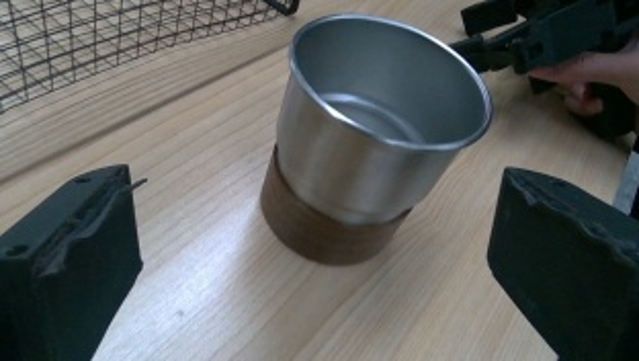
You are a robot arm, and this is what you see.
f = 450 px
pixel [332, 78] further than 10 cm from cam Yes
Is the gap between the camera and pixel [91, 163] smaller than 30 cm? Yes
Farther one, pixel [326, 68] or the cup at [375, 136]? Pixel [326, 68]
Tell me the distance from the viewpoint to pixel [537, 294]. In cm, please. 8.8 cm
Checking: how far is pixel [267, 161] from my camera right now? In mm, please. 241 mm
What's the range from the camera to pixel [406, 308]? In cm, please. 20.5 cm
